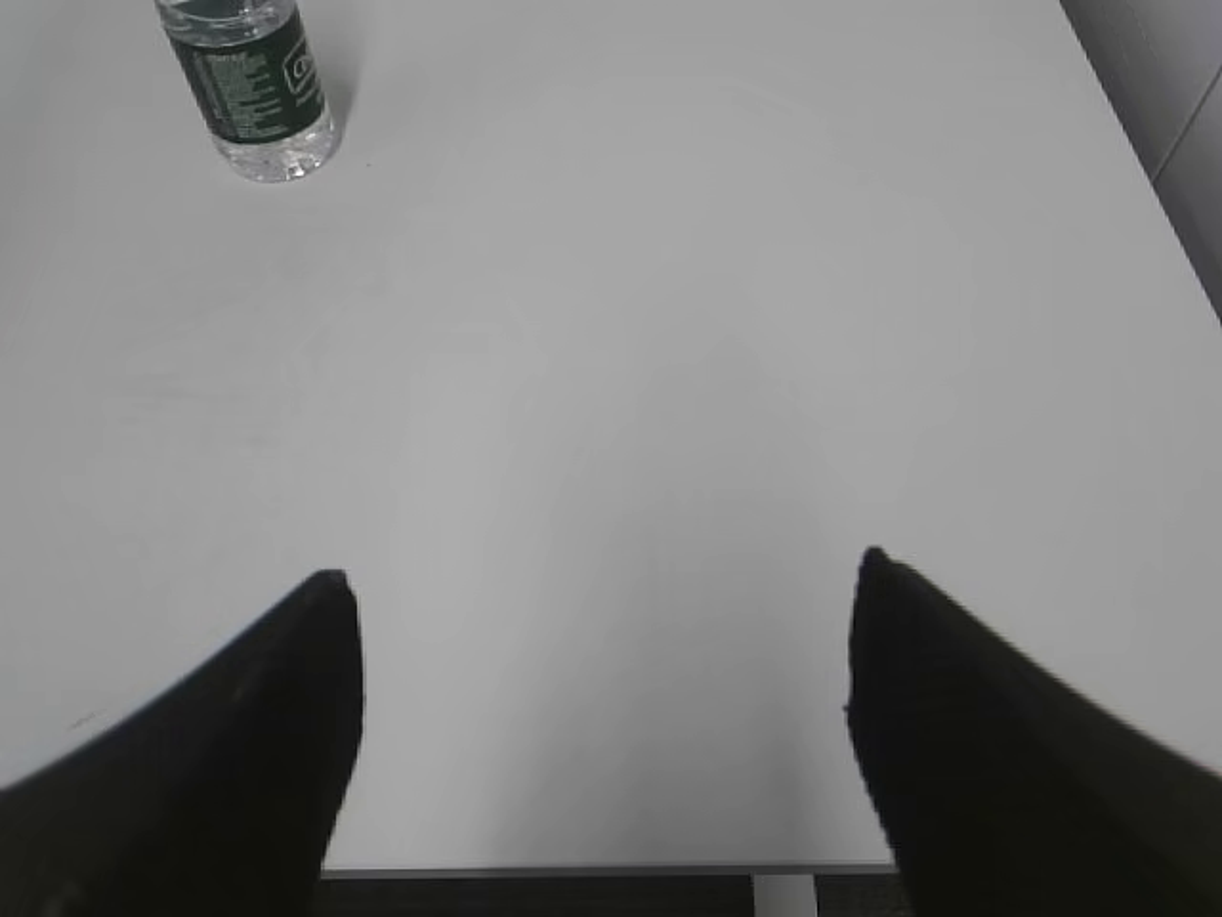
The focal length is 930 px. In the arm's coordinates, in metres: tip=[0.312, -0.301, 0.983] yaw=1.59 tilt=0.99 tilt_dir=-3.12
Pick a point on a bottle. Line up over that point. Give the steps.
Bottle: at (251, 86)
Going straight down, the gripper lands at: (598, 862)
Gap right in the image ≈ -0.160 m
Gap up in the image ≈ 0.324 m
Image right, in the arm's axes = (cos(yaw), sin(yaw)) = (cos(1.59), sin(1.59)) = (-0.019, 1.000)
Image up, in the arm's axes = (-sin(yaw), cos(yaw)) = (-1.000, -0.019)
Move = gap right × image right + gap up × image up = -0.160 × (-0.019, 1.000) + 0.324 × (-1.000, -0.019) = (-0.321, -0.166) m
Target = tip + move = (0.312, -0.301) + (-0.321, -0.166) = (-0.009, -0.467) m
Distance to move = √((-0.321)² + (-0.166)²) = 0.361 m
Lined up before the move (within 0.02 m)? 0.361 ≥ 0.02, so no
